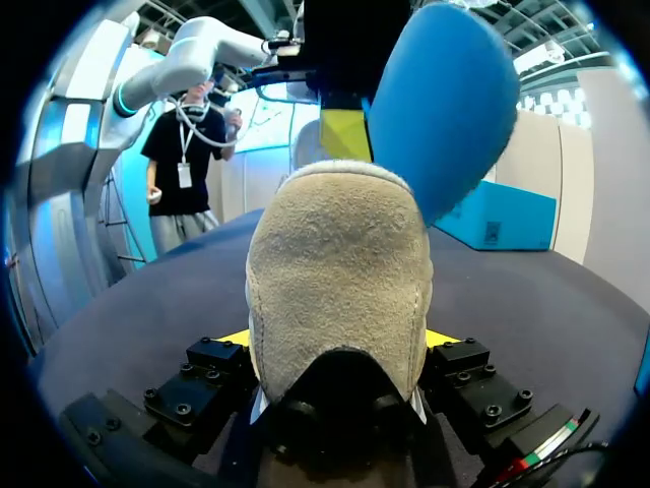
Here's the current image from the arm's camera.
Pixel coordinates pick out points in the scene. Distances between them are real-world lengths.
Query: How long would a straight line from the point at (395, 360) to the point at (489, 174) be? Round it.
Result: 231 cm
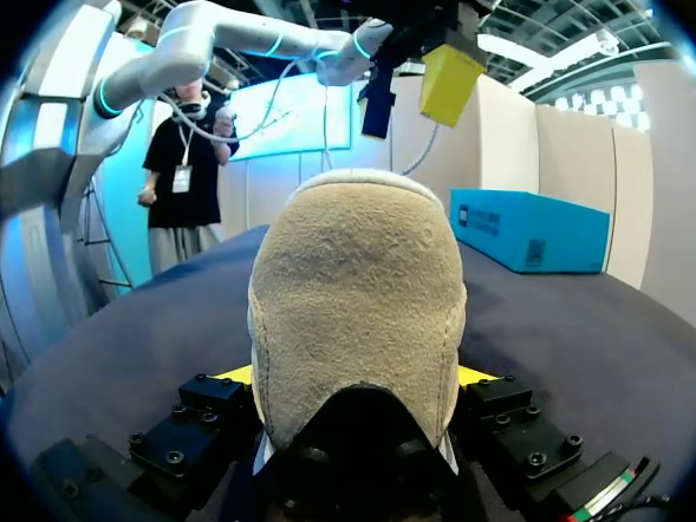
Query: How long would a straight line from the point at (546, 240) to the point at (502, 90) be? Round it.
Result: 184 cm
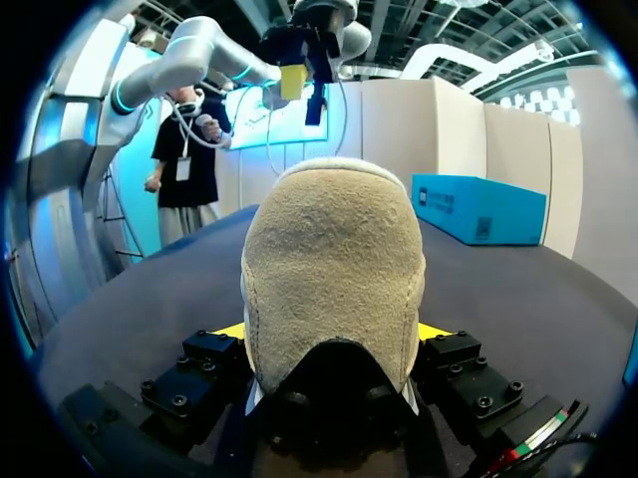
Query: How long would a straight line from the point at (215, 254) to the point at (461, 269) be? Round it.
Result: 39 cm
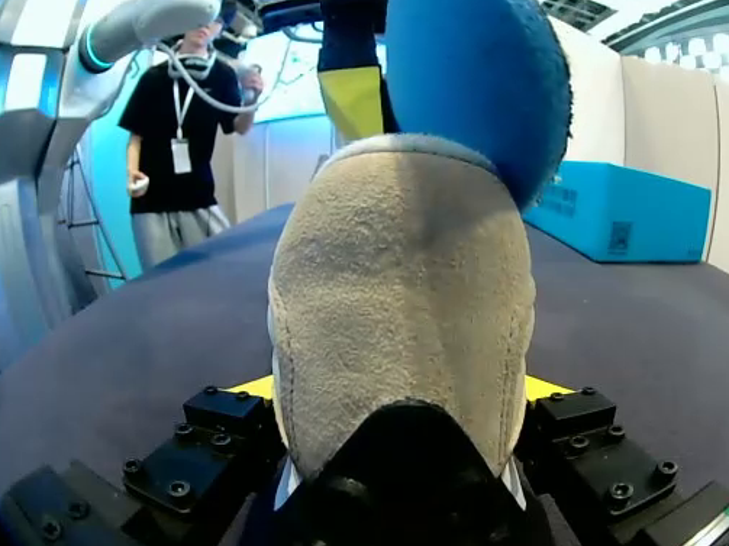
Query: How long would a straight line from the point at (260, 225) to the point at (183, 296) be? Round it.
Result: 36 cm
